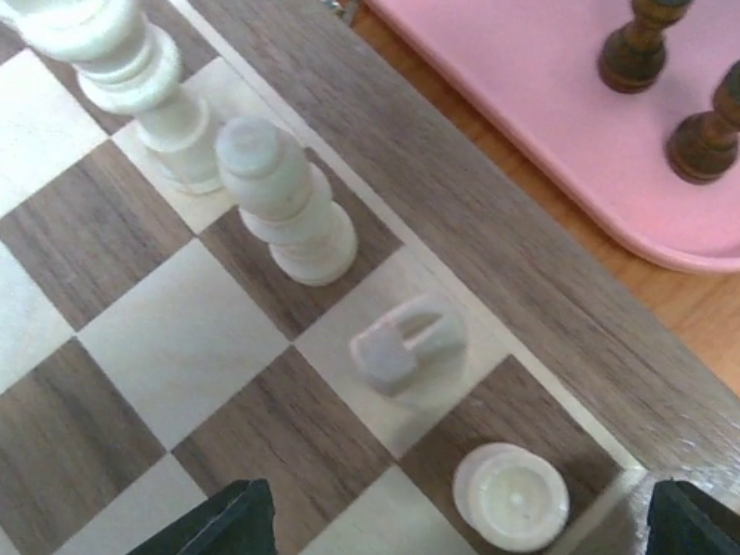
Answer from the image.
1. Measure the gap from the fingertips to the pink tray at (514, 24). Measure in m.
0.127 m
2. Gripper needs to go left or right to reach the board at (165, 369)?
left
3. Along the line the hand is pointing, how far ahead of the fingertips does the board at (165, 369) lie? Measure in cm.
2.4 cm
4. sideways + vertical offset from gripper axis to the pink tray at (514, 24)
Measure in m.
0.014 m right and 0.076 m up
